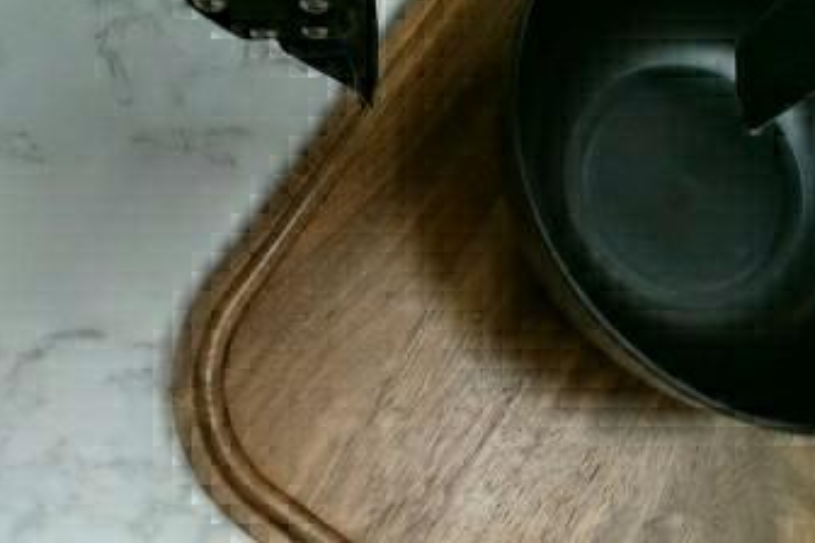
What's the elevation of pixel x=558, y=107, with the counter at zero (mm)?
About 29 mm
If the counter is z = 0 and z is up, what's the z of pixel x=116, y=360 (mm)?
About 0 mm
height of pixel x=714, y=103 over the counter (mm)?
About 18 mm
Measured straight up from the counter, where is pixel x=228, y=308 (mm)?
About 15 mm
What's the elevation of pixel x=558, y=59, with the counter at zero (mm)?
About 40 mm
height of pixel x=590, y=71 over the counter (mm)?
About 26 mm
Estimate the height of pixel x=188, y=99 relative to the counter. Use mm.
About 0 mm
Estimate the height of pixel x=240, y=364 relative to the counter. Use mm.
About 15 mm
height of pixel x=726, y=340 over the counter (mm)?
About 22 mm
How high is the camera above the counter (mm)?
About 261 mm
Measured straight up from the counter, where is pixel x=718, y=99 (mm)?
About 18 mm
